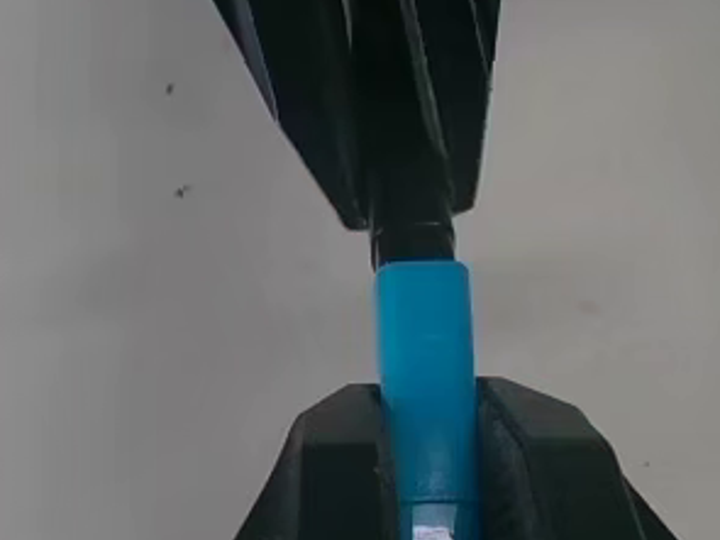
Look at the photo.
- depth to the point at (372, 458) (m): 0.079
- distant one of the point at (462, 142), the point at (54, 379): point at (54, 379)
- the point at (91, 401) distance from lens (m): 0.190
